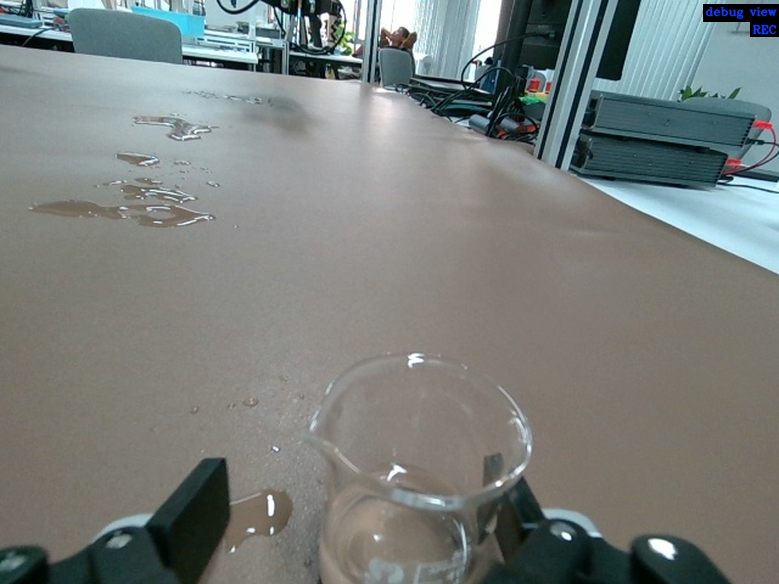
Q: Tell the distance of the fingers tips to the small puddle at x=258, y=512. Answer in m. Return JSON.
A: {"answer_m": 0.036}
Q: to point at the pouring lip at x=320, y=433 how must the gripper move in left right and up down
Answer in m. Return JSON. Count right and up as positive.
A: {"right_m": -0.016, "up_m": 0.005}
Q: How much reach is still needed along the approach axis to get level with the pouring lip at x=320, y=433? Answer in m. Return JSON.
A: {"answer_m": 0.016}
